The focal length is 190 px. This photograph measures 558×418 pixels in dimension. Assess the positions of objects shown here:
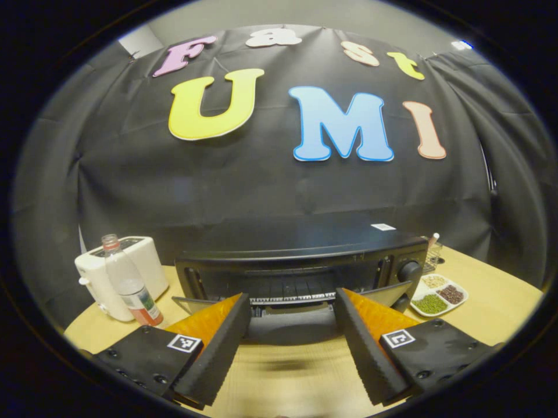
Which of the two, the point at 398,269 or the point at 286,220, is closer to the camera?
the point at 398,269

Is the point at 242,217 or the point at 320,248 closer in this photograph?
the point at 320,248

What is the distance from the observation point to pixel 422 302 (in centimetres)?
26.3

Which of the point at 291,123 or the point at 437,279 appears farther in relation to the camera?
the point at 291,123

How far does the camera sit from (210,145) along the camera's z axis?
0.522 meters

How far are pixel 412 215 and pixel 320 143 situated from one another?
0.457 meters

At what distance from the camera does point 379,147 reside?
0.550 meters

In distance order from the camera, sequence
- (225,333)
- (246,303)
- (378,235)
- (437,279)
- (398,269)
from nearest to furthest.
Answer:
(225,333), (246,303), (398,269), (378,235), (437,279)

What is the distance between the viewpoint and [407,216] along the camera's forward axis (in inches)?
22.63

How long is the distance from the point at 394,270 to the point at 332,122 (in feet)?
1.776

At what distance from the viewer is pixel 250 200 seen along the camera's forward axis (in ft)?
1.813

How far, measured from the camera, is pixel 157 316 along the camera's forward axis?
0.795 ft

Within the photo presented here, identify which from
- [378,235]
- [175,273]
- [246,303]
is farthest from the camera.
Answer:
[175,273]

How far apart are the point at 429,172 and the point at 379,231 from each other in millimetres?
574

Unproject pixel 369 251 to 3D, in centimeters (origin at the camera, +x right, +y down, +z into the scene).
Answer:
(11.2, 5.9, 20.5)

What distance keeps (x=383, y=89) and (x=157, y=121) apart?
35.82 inches

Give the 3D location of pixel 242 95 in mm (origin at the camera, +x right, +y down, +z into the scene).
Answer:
(-128, -433, 507)

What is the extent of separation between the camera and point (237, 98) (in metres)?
0.507

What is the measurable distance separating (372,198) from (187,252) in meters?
0.564

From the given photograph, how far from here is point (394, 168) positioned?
0.557 meters

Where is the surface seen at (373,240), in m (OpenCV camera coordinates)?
(0.134, 0.050, 0.237)

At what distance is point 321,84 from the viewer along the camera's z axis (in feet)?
1.739

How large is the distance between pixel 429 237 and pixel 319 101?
75.2cm
